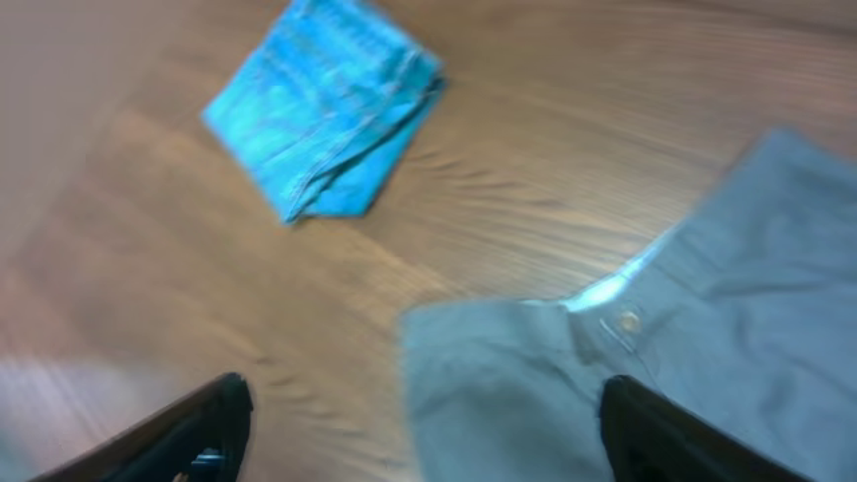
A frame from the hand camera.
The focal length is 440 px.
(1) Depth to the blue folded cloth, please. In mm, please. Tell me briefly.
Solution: The camera is 492 mm from the blue folded cloth.
